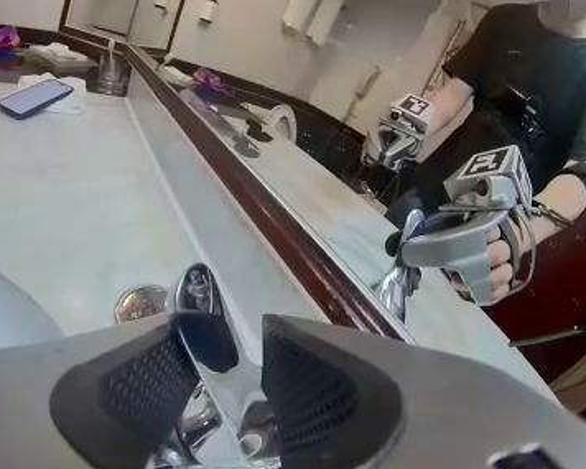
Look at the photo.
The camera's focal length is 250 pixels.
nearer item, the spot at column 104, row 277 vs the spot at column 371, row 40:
the spot at column 104, row 277
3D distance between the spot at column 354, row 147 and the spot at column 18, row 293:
174.7 cm
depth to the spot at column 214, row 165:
26.4 cm
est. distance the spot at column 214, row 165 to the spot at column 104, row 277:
17.1 cm
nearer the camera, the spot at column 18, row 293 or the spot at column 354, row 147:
the spot at column 18, row 293
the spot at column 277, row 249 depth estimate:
21.2 cm
